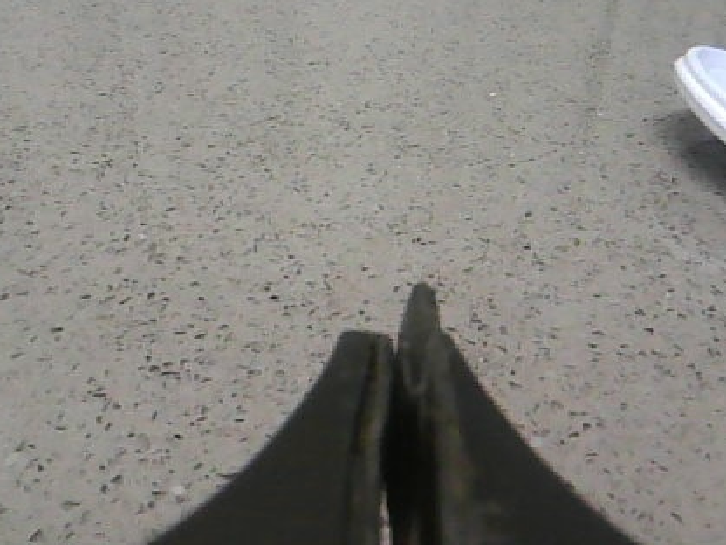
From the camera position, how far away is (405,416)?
0.110 meters

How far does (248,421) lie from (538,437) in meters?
0.066

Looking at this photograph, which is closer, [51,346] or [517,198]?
[51,346]

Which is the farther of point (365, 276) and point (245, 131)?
point (245, 131)

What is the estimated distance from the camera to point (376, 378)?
10.7cm

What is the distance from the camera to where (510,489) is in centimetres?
7.9

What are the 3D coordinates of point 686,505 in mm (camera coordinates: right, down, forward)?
(68, 49, 183)

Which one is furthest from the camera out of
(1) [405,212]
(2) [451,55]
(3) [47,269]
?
(2) [451,55]

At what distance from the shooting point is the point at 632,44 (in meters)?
0.411

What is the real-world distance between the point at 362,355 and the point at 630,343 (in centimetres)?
13.4

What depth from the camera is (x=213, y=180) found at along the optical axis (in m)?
0.286

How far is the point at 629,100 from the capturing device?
35.4cm

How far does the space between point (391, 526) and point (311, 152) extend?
8.31 inches

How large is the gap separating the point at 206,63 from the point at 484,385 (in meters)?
0.220

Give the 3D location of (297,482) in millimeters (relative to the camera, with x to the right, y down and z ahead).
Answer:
(-6, 19, 80)

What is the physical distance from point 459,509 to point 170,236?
19.5 centimetres

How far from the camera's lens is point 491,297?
238mm

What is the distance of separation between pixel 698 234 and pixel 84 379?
186mm

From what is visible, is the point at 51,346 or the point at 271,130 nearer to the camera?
the point at 51,346

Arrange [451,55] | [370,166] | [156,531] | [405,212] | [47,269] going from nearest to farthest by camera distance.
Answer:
1. [156,531]
2. [47,269]
3. [405,212]
4. [370,166]
5. [451,55]

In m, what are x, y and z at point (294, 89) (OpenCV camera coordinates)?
(-0.028, -0.075, 0.349)

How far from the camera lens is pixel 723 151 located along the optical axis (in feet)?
1.043

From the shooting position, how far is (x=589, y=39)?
1.363 feet
